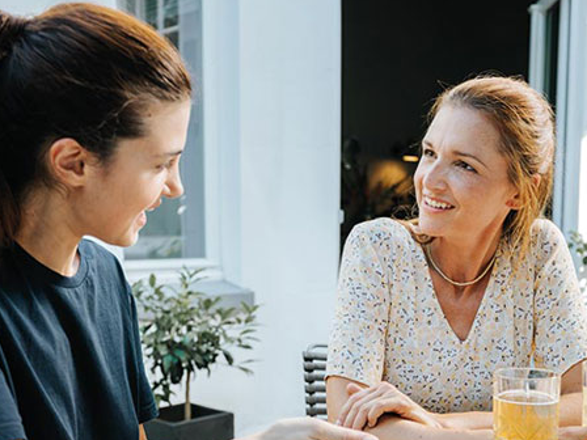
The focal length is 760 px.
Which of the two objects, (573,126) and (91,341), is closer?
(91,341)

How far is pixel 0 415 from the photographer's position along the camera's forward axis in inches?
31.5

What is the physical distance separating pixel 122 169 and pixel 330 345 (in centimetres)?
67

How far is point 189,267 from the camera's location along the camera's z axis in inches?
139

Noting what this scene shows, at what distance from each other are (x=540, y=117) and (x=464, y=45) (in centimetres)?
649

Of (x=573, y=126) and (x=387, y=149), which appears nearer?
(x=573, y=126)

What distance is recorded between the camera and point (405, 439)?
1.22m

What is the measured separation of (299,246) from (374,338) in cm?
215

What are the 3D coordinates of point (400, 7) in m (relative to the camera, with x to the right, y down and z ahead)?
(1.03, -2.06, 7.36)

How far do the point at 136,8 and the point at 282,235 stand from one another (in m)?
1.23

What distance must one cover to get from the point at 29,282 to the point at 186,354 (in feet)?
5.78

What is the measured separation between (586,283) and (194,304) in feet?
6.33

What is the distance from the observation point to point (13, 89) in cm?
92

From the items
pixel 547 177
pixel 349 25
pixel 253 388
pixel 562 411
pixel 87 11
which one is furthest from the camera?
pixel 349 25

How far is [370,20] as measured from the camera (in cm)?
719

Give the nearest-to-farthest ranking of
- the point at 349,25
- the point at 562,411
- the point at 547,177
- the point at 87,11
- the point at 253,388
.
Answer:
1. the point at 87,11
2. the point at 562,411
3. the point at 547,177
4. the point at 253,388
5. the point at 349,25

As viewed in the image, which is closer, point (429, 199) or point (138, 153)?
point (138, 153)

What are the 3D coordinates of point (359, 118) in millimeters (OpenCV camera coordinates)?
(626, -958, 7182)

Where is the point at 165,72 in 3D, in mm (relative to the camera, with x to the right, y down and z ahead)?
(-164, -189, 975)

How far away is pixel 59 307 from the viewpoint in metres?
1.03

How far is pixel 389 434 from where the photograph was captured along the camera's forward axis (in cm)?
124

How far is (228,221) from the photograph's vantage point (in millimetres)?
3618

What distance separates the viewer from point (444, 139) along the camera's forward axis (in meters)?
1.53
